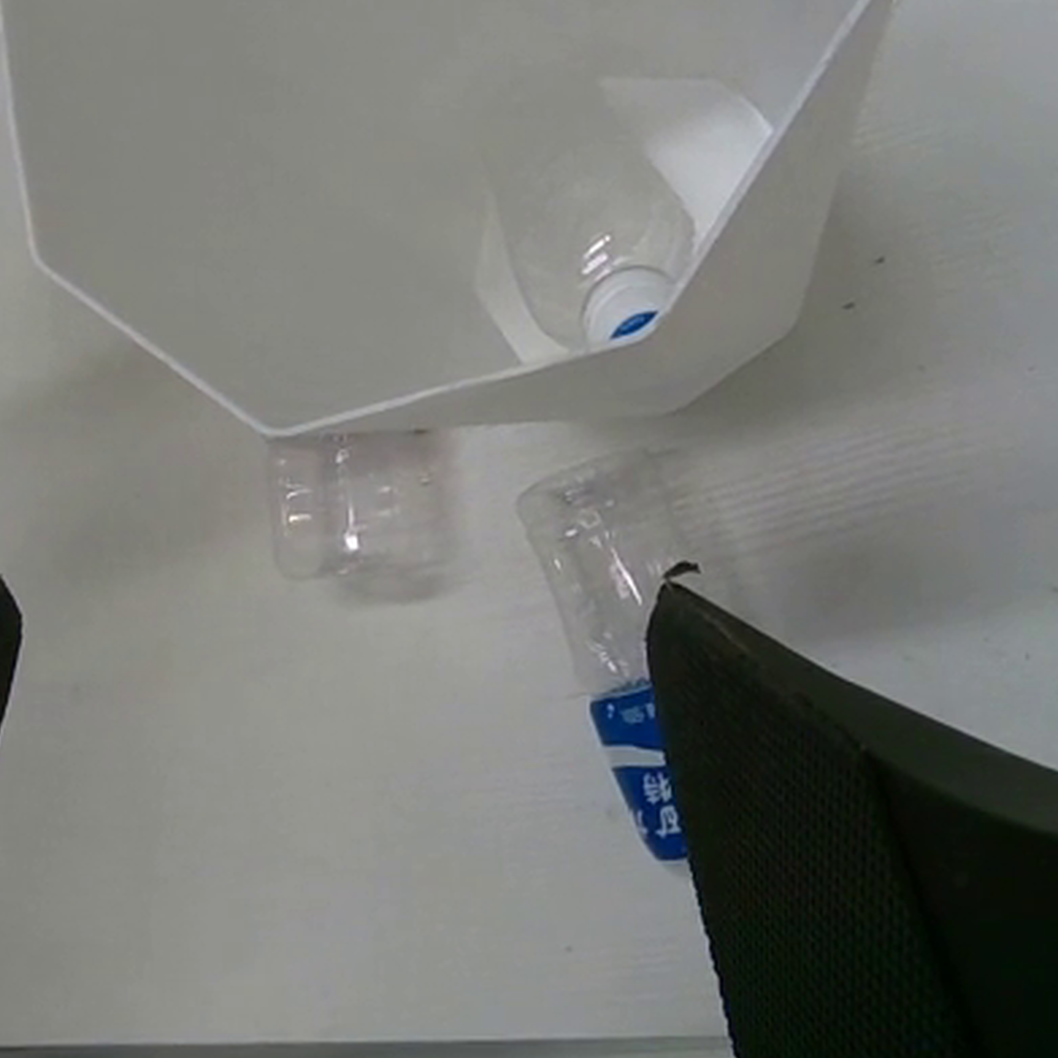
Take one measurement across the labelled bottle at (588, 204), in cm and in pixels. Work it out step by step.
Actual span: about 7.7 cm
Edge pixels: (507, 245), (657, 170)
Apparent span = sqrt((657 - 507)^2 + (245 - 170)^2) = 168 px
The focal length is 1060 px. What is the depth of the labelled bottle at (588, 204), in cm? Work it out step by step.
Distance = focal length * actual span / apparent span = 1060 * 7.7 / 168 = 48.6 cm
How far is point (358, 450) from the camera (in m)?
0.55
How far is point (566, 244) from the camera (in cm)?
50.4
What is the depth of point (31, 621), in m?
0.64
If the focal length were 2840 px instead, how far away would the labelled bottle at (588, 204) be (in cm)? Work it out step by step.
Distance = focal length * actual span / apparent span = 2840 * 7.7 / 168 = 130.2 cm
